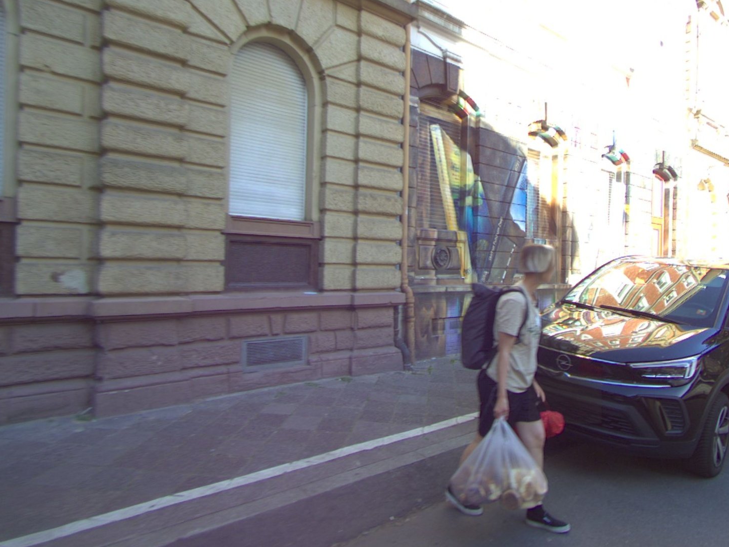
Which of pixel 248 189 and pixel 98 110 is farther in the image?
pixel 248 189

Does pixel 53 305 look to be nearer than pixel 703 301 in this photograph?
No

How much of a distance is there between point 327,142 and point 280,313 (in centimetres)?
199

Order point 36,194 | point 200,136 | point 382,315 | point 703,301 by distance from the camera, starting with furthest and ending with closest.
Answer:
point 382,315 → point 200,136 → point 36,194 → point 703,301

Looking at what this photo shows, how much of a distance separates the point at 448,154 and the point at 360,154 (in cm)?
217

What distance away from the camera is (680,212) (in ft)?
41.2

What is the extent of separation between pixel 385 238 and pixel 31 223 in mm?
3652

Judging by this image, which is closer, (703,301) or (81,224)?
(703,301)

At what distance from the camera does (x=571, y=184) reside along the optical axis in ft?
30.8

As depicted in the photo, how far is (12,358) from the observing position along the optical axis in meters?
4.36

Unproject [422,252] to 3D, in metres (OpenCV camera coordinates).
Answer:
(0.86, -0.30, 7.30)

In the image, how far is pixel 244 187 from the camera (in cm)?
570

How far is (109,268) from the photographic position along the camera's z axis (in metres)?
4.56

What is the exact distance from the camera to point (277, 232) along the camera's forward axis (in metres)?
5.68

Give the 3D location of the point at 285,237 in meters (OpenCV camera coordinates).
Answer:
(-0.89, -0.40, 5.79)

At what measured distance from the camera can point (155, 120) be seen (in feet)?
15.7

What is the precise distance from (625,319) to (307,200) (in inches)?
147

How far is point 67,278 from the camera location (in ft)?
15.2

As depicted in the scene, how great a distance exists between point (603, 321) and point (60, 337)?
4574mm

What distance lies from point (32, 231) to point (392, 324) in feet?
12.8

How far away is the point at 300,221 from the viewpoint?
5.89 metres

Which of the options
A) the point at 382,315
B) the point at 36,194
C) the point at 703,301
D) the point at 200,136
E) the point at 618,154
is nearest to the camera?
the point at 703,301

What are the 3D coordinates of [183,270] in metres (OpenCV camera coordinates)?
(-1.72, -0.03, 4.93)
